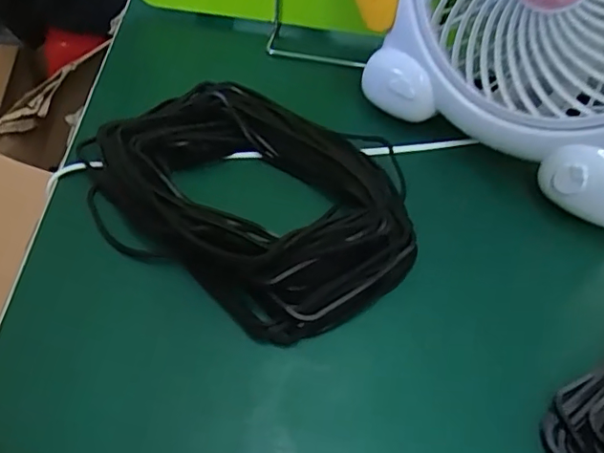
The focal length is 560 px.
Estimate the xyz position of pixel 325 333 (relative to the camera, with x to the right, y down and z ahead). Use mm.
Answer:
(12, 56, 294)

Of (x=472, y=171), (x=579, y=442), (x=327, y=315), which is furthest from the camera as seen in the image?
(x=472, y=171)

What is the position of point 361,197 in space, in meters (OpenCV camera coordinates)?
(0.036, -0.017, 0.339)

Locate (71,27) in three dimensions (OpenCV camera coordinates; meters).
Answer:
(-0.524, -0.453, 1.247)

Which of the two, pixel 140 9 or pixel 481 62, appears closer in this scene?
pixel 481 62

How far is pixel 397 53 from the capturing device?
1.292ft

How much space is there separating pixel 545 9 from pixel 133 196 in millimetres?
253

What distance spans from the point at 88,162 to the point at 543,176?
0.957 ft

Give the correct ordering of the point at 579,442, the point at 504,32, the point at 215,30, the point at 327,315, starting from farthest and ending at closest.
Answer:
the point at 215,30, the point at 504,32, the point at 327,315, the point at 579,442

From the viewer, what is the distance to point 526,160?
36.8 cm

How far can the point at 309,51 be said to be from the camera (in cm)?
48.8

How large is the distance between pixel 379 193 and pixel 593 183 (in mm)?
120

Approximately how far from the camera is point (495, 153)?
38.0 centimetres

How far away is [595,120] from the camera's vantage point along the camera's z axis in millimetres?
325

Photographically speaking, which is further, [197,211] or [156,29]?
[156,29]

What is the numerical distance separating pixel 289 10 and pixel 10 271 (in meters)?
0.472

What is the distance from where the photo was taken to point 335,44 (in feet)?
1.604

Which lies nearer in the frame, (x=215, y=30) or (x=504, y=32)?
(x=504, y=32)

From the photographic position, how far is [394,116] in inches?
16.48

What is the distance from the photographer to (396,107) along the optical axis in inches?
16.07

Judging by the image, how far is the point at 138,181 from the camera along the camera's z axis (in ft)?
1.107

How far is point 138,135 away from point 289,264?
0.462ft

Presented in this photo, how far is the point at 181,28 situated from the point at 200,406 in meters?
0.391
